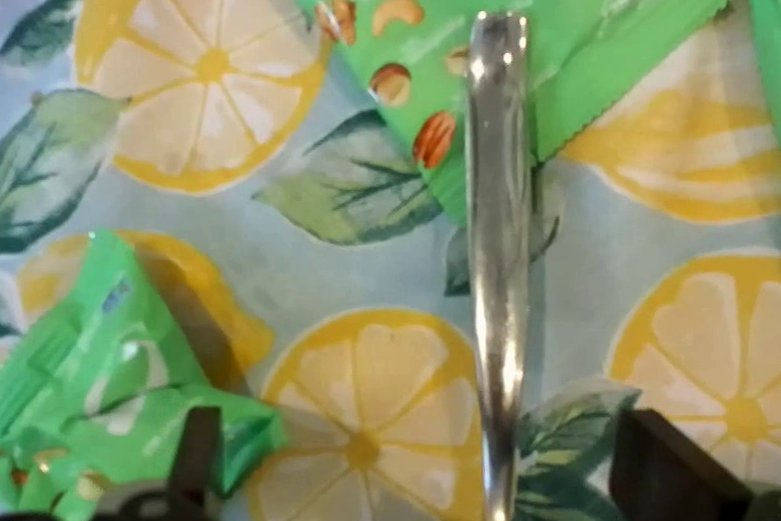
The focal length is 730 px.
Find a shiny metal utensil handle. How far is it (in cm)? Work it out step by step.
Location: (499, 249)
Endpoints: (470, 280), (527, 280)
Span in pixels = 527 - 470 = 57 px
True span: about 1.4 cm
Distance from the camera = focal length * true span / span in pixels = 730 * 1.4 / 57 = 17.9 cm
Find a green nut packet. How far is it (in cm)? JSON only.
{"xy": [602, 58], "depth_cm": 19.0}
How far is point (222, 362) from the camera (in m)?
0.21
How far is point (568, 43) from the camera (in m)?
0.19
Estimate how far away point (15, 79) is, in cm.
22.0
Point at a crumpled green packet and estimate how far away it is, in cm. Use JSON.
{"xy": [92, 397], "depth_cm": 17.2}
